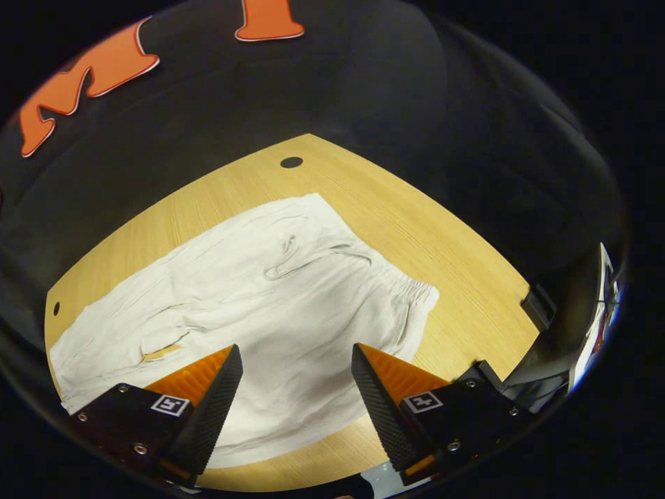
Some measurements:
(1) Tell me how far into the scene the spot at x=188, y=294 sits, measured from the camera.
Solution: The spot at x=188, y=294 sits about 305 mm away.
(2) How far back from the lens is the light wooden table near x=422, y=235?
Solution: Around 352 mm.
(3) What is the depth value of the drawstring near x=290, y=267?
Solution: Approximately 328 mm.
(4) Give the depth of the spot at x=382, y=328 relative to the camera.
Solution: It's about 263 mm away.
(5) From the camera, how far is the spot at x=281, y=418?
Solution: 185 mm from the camera.
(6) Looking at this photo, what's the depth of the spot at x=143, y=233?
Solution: The depth is 411 mm.
